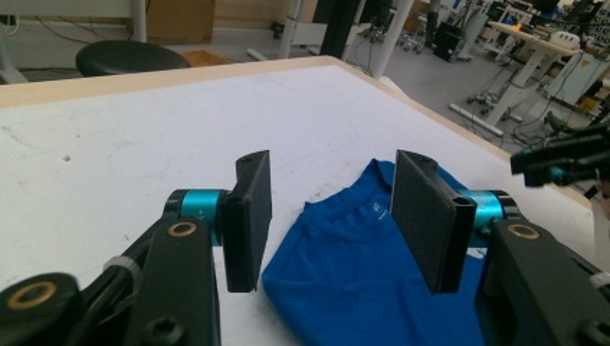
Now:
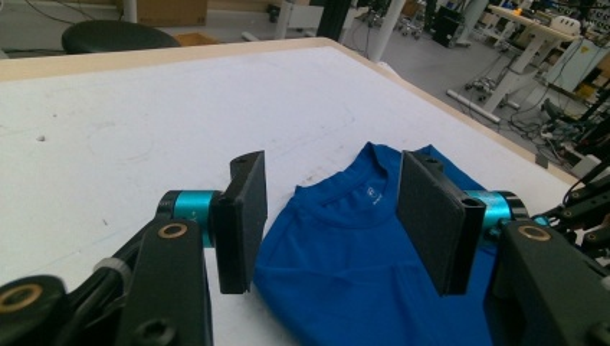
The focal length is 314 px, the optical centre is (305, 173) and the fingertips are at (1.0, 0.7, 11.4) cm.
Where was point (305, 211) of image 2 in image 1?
[314, 226]
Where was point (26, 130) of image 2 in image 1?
[53, 150]
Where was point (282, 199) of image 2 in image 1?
[292, 215]
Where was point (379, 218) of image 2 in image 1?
[384, 233]
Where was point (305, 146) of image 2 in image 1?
[313, 163]
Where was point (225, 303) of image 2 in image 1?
[239, 315]
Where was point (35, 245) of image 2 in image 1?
[63, 259]
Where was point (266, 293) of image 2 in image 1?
[279, 305]
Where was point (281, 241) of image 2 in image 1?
[292, 255]
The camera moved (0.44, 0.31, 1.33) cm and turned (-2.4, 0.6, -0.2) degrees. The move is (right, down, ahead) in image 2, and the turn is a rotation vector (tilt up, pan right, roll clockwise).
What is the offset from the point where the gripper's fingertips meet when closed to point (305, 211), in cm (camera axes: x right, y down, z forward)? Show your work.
Same point in image 1: (314, 226)
Lens distortion: small
Corrected for the turn = (314, 226) rotated by (2.4, -0.6, 0.2) degrees = (311, 213)
Shift in x = 311 - 305 = 6 px, too small to triangulate
Depth by eye ≈ 25.5 cm
Right of the camera = (x - centre x) × depth / focal length = (305 - 305) × 25.5 / 314 = 0.0 cm
Down from the camera = (y - centre y) × depth / focal length = (211 - 173) × 25.5 / 314 = 3.1 cm
From the fingertips = (right, down, depth) - fingertips = (0.0, 3.1, 25.5) - (1.0, 0.7, 11.4) = (-1.0, 2.4, 14.1) cm
Between the fingers? no
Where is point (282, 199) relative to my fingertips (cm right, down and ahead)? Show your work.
Same point in image 1: (292, 215)
Lens distortion: small
Corrected for the turn = (292, 215) rotated by (2.4, -0.6, 0.2) degrees = (289, 202)
Shift in x = 289 - 282 = 7 px, too small to triangulate
Depth by eye ≈ 27.0 cm
Right of the camera = (x - centre x) × depth / focal length = (282 - 305) × 27.0 / 314 = -2.0 cm
Down from the camera = (y - centre y) × depth / focal length = (199 - 173) × 27.0 / 314 = 2.2 cm
From the fingertips = (right, down, depth) - fingertips = (-2.0, 2.2, 27.0) - (1.0, 0.7, 11.4) = (-3.0, 1.5, 15.6) cm
Between the fingers? no
